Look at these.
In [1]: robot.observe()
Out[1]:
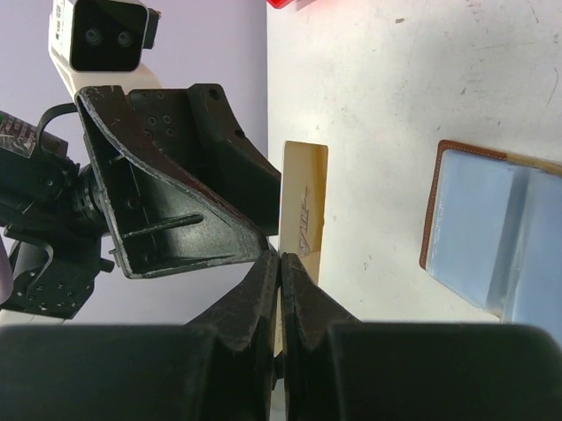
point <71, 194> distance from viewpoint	271 mm.
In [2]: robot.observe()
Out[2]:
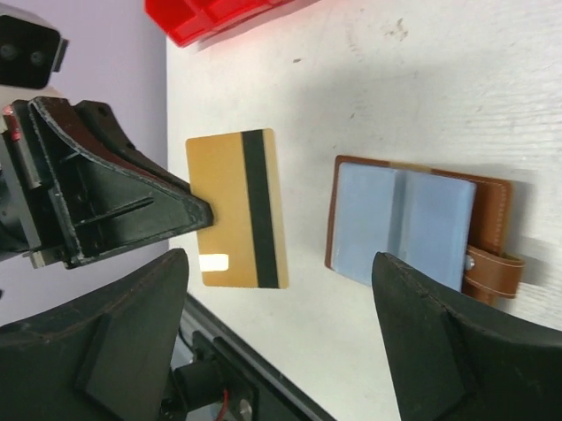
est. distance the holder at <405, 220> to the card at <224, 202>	138 mm.
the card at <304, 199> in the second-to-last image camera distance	155 mm.
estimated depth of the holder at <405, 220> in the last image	276 mm.
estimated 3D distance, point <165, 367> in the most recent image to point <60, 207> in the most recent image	145 mm.
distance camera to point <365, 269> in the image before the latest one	415 mm.
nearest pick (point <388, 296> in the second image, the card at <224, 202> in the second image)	Point <388, 296> in the second image.
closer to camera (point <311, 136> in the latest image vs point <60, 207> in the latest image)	Point <60, 207> in the latest image.
